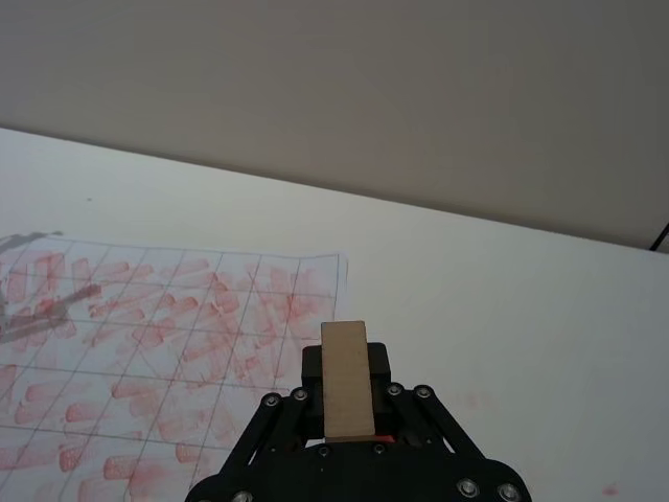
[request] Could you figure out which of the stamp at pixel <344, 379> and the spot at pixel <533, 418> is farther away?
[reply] the spot at pixel <533, 418>
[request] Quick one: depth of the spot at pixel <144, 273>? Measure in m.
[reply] roughly 0.320 m
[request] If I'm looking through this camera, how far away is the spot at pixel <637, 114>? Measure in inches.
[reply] roughly 12.3 in
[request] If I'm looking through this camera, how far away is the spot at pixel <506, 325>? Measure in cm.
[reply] roughly 29.6 cm
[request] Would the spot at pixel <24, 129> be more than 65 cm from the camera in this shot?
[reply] no
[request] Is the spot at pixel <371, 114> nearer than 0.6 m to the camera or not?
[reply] yes
